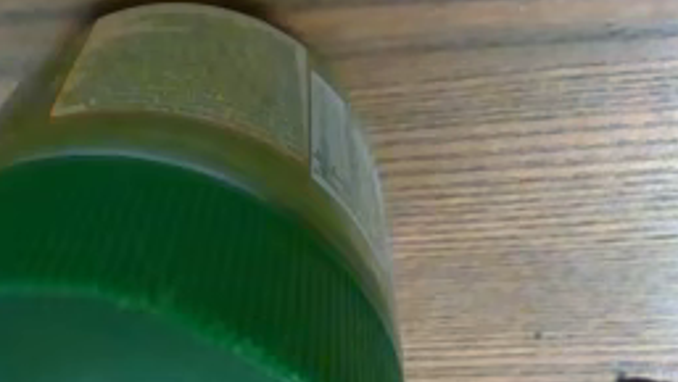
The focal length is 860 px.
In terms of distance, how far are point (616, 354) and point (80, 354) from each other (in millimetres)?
131

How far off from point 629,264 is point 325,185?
86mm

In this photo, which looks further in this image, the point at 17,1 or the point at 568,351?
the point at 568,351

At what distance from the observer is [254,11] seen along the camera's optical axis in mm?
144

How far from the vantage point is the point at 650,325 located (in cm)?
17.7

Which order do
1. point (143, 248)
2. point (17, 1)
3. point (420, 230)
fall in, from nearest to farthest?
point (143, 248) < point (17, 1) < point (420, 230)

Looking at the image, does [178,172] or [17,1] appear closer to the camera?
[178,172]

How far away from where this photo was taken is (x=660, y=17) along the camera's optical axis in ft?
0.484

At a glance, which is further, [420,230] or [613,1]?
[420,230]

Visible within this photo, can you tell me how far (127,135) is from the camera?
0.296 feet

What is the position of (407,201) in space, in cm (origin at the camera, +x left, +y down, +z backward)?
(-1.2, 0.2, -16.3)

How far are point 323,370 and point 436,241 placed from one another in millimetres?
91

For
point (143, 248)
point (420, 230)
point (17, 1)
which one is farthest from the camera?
point (420, 230)

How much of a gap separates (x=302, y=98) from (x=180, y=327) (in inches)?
2.16

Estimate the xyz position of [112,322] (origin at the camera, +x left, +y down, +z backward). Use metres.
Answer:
(0.019, 0.011, -0.072)

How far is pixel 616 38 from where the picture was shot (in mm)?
149

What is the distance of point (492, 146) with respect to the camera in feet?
0.518

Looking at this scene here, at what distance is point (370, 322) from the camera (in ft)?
0.305

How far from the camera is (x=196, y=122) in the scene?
97mm

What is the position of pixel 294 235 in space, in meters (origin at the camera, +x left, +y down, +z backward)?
(0.005, 0.004, -0.089)

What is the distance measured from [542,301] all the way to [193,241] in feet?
0.356

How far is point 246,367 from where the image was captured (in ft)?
0.245

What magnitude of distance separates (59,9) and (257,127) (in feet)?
0.198
